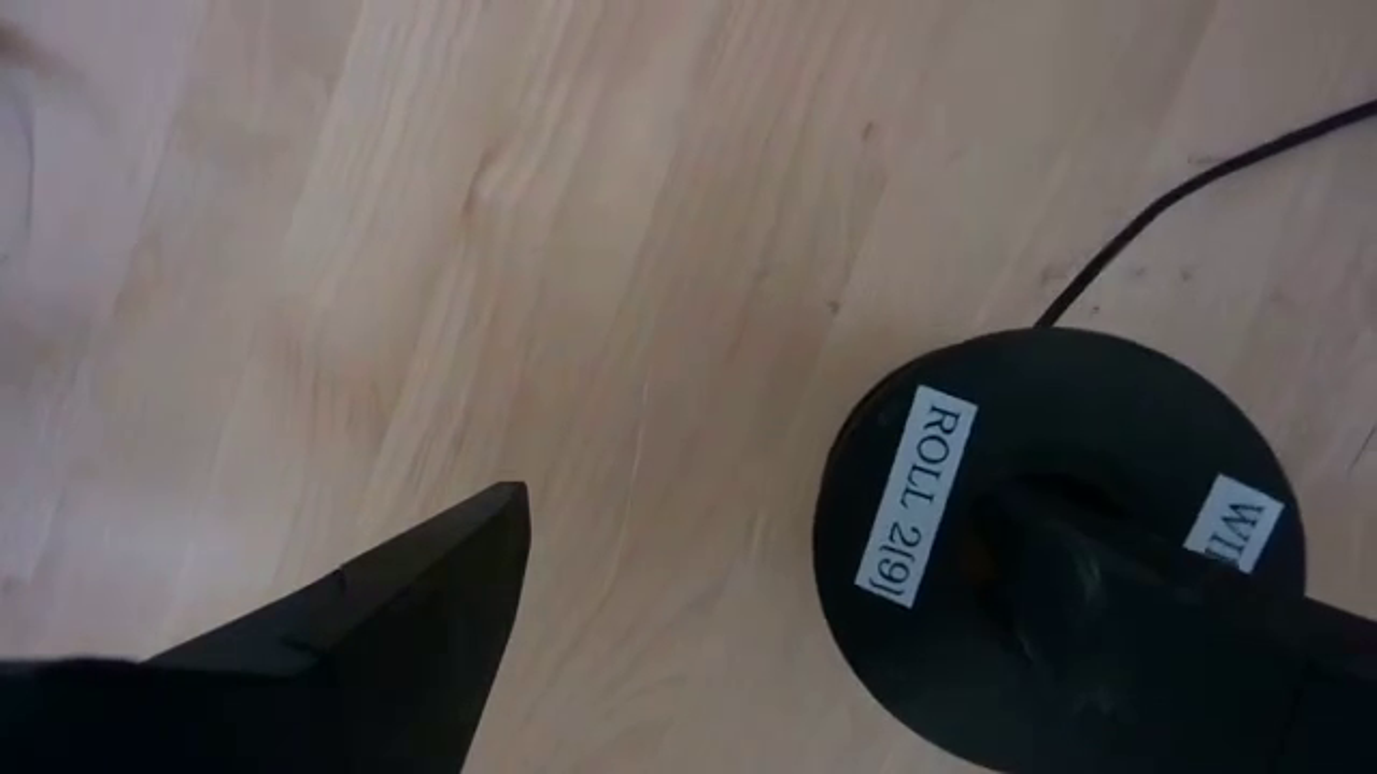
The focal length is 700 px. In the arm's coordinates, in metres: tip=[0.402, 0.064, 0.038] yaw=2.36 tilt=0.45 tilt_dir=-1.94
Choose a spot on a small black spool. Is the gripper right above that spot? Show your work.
Small black spool: at (1102, 426)
Going straight down, the gripper lands at: (775, 495)
Error right in the image ≈ 0.051 m
Error up in the image ≈ 0.014 m
Image right, in the arm's axes = (cos(yaw), sin(yaw)) = (cos(2.36), sin(2.36)) = (-0.710, 0.704)
Image up, in the arm's axes = (-sin(yaw), cos(yaw)) = (-0.704, -0.710)
Move = error right × image right + error up × image up = 0.051 × (-0.710, 0.704) + 0.014 × (-0.704, -0.710) = (-0.046, 0.026) m
Target = tip + move = (0.402, 0.064) + (-0.046, 0.026) = (0.356, 0.090) m
Distance to move = √((-0.046)² + 0.026²) = 0.053 m
Lined up (within 0.02 m)? 0.053 ≥ 0.02, so no
